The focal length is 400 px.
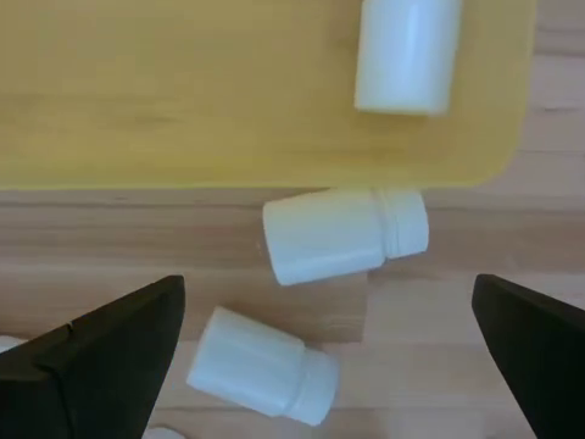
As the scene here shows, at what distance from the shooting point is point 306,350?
0.667 ft

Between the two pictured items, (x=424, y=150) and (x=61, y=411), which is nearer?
(x=61, y=411)

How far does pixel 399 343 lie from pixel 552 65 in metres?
0.165

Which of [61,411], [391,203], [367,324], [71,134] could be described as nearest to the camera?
[61,411]

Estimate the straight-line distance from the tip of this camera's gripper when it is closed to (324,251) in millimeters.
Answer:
62

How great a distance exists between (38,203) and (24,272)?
4.0 centimetres

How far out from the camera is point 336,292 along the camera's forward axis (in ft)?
0.714

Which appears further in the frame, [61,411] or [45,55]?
[45,55]

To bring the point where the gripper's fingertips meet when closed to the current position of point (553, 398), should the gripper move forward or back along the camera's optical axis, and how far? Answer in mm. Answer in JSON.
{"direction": "back", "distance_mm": 32}

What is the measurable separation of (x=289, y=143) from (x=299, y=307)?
9.0 centimetres

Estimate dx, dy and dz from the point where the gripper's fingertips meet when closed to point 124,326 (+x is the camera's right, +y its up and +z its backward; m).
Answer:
(-0.043, -0.002, 0.033)

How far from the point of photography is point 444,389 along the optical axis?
234mm

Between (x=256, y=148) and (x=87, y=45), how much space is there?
0.092 meters

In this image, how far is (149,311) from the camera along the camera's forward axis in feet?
0.281

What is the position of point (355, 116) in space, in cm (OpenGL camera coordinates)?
(3.1, 5.1, -19.6)

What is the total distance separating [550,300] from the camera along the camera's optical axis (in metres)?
0.086

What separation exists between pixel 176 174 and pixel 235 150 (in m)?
0.033

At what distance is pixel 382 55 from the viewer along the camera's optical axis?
0.508ft

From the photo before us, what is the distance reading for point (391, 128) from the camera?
0.197 metres

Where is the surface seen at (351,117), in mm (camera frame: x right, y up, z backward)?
(29, 50, -196)

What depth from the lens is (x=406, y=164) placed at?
202mm

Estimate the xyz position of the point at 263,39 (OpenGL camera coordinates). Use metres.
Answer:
(-0.013, 0.085, -0.186)

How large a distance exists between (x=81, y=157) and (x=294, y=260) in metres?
0.120

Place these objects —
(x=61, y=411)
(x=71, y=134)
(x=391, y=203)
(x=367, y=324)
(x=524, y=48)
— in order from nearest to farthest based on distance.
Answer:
(x=61, y=411) → (x=524, y=48) → (x=391, y=203) → (x=71, y=134) → (x=367, y=324)

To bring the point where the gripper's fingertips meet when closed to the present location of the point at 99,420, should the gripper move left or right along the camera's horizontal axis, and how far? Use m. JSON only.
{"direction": "left", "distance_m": 0.045}

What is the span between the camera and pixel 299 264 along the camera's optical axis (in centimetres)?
17.1
